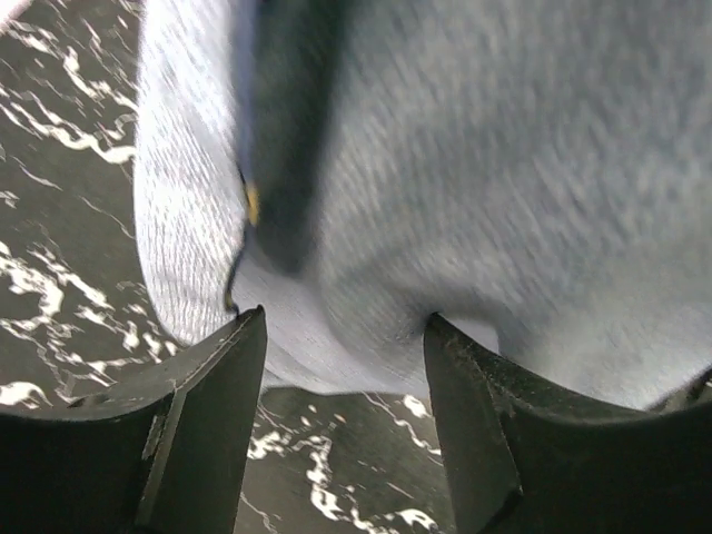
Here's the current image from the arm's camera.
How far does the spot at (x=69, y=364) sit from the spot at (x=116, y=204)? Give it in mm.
142

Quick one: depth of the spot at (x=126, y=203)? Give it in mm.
384

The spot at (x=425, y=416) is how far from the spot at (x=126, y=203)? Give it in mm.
319

